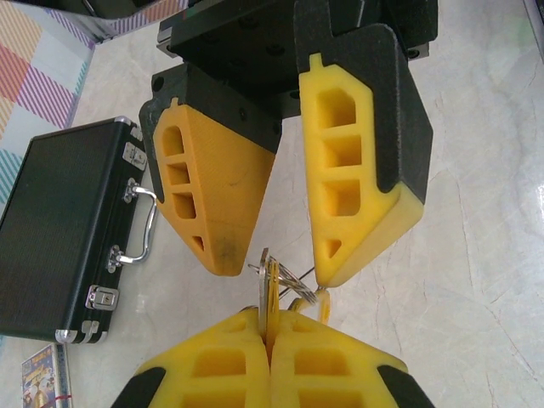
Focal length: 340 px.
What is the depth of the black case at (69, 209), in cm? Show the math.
True size ≈ 29.3 cm
Opposite edges: (42, 340), (88, 124)
Size in pixels = sqrt((88 - 42)^2 + (340 - 124)^2) = 221 px
Depth = focal length * true size / size in pixels = 340 * 29.3 / 221 = 45.1 cm
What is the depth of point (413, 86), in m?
0.089
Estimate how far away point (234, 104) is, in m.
0.135
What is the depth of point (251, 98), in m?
0.145
